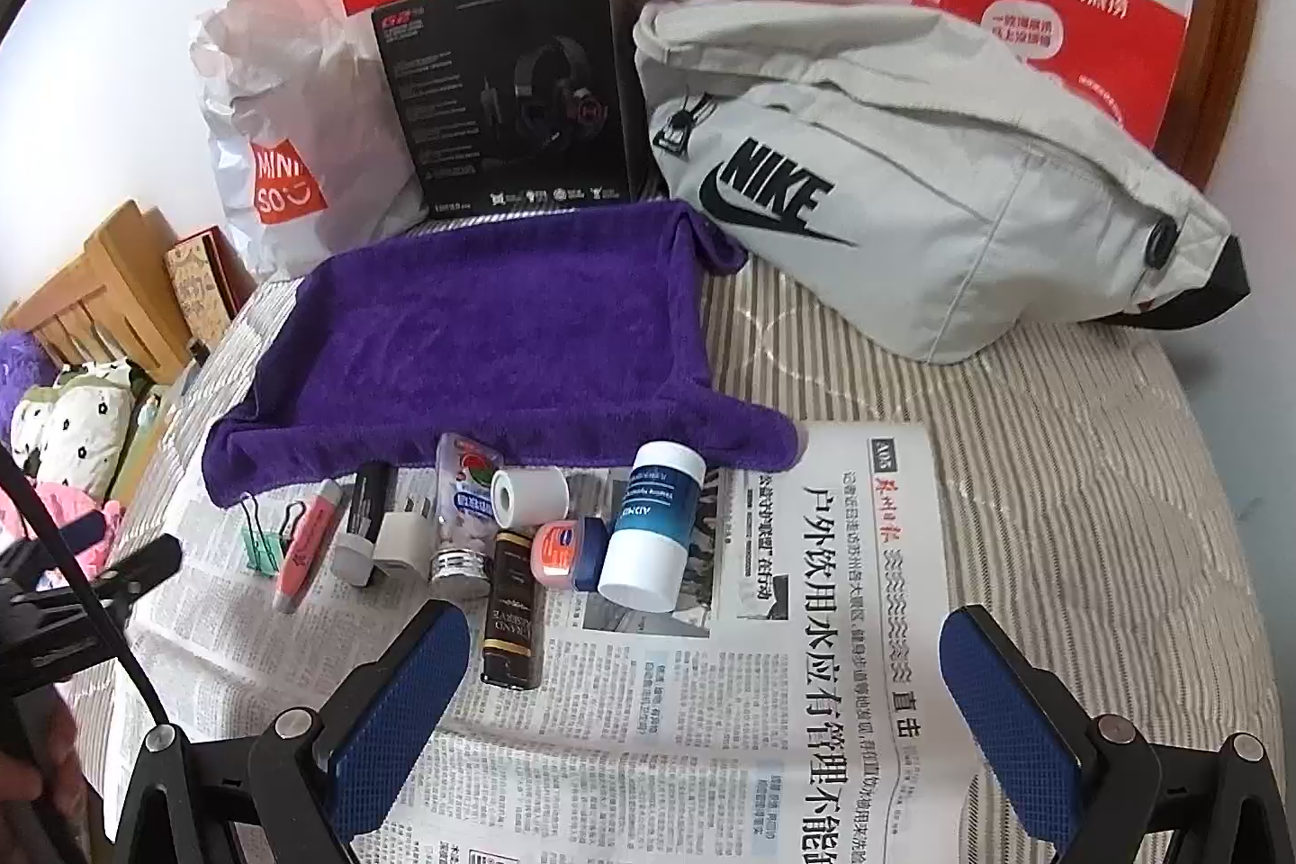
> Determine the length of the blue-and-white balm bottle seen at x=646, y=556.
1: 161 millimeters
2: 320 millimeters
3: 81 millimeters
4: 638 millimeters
3
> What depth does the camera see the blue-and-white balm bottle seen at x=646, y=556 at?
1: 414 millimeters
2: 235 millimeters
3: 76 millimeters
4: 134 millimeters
2
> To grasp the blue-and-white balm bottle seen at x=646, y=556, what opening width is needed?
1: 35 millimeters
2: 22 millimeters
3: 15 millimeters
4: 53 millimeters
1
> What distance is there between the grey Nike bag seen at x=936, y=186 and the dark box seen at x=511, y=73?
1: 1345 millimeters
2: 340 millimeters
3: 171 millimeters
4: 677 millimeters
2
